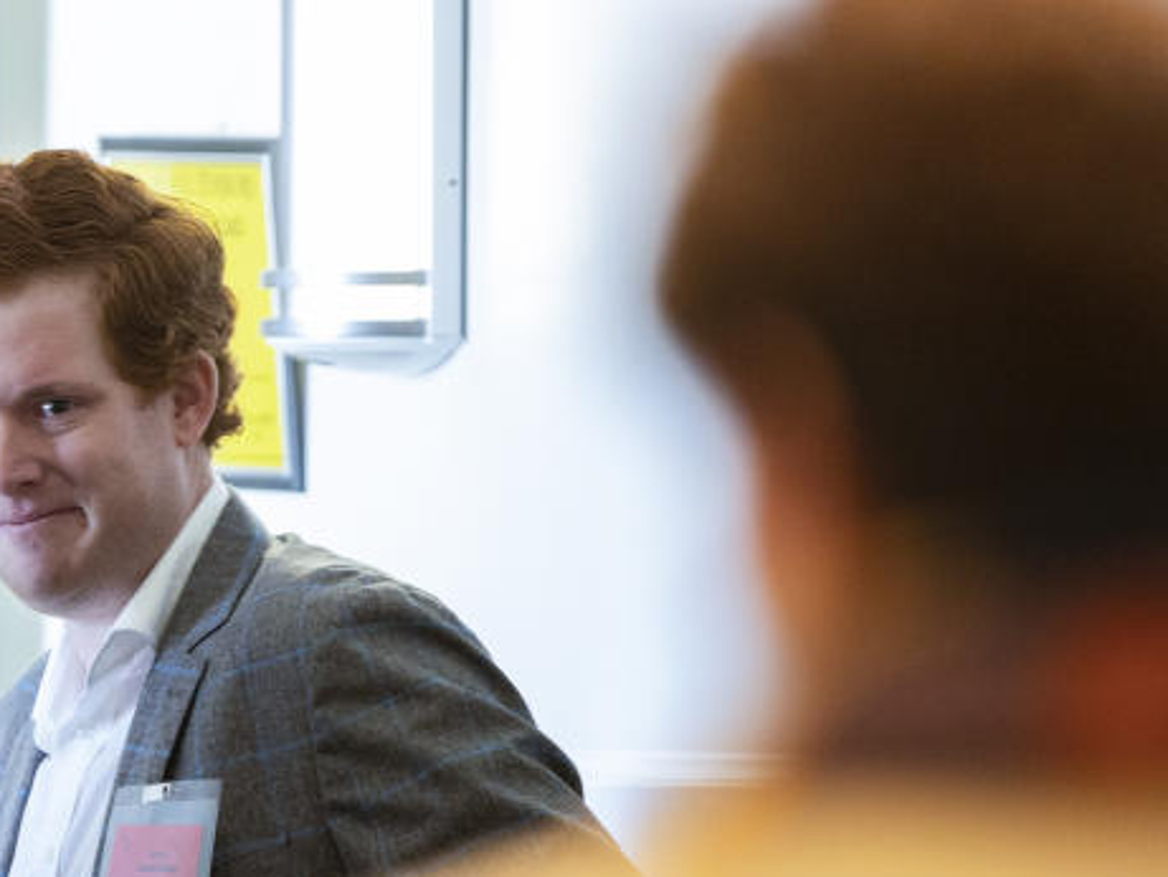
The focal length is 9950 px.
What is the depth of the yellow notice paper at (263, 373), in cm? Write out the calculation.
Endpoints: (198, 137), (241, 488)
Real span ~ 24.3 cm
Span in pixels = sqrt((241 - 198)**2 + (488 - 137)**2) = 354 px
Depth = focal length * real span / span in pixels = 9950 * 24.3 / 354 = 683.0 cm
